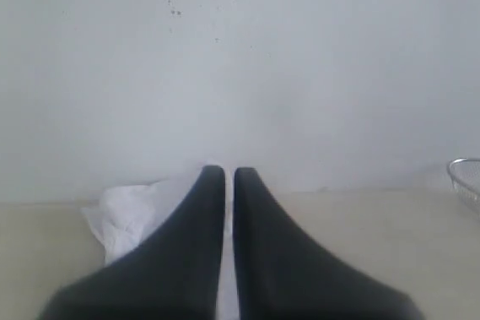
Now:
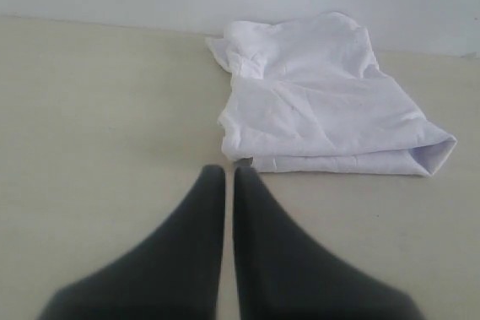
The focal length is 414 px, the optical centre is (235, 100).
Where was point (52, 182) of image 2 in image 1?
out of view
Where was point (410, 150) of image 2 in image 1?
hidden
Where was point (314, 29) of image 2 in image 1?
[186, 186]
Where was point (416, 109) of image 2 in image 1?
hidden
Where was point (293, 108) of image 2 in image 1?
hidden
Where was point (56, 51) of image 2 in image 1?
out of view
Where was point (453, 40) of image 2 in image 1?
[306, 179]
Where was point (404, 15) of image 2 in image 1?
[262, 163]
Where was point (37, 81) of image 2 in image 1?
out of view
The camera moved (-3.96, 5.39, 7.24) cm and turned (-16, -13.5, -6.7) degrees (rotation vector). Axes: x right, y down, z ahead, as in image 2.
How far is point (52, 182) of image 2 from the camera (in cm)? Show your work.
In image 1: out of view, so can't triangulate
Depth ≈ 37.9 cm
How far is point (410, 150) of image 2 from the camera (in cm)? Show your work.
In image 1: hidden, so can't triangulate
Depth ≈ 42.9 cm
